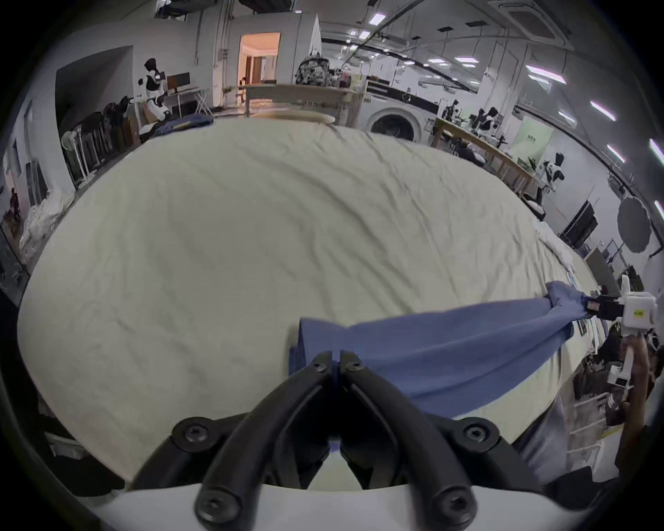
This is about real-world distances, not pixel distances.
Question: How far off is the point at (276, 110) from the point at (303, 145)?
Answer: It comes to 157.8 centimetres.

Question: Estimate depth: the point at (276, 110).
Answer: I'd say 146.6 centimetres.

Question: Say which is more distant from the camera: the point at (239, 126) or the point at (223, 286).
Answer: Probably the point at (239, 126).

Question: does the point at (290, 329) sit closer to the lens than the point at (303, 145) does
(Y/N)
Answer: Y

